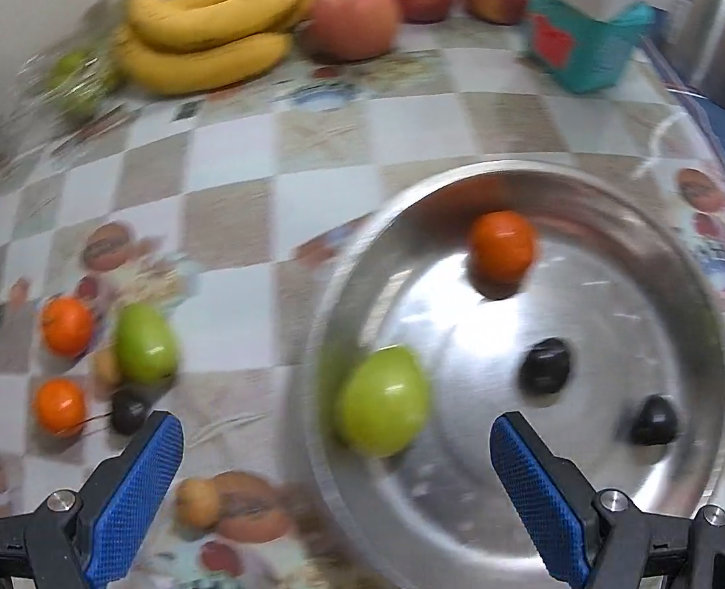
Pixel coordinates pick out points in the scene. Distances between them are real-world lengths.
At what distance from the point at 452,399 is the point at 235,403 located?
0.366 feet

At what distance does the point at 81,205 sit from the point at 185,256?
126 millimetres

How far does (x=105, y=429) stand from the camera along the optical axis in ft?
0.667

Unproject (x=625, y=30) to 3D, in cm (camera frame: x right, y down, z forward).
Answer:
(18.7, -18.3, 19.7)

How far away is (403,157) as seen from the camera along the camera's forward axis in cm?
24.7

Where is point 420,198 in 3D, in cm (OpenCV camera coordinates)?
(2.9, -4.8, 20.0)

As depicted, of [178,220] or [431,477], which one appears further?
[178,220]

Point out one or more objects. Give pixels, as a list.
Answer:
- steel bowl [697, 326]

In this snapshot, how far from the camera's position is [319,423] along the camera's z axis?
16.9cm

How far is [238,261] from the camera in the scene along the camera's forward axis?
0.232m

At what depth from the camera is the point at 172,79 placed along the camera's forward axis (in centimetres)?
27.9

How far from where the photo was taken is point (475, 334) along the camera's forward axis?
0.205 m

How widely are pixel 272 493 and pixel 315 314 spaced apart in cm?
9.3

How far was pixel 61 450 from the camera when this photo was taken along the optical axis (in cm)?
19.9

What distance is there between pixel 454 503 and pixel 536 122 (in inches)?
9.60

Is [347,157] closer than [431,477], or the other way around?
[431,477]

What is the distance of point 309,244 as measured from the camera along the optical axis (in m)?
0.231

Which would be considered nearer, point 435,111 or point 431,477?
point 431,477
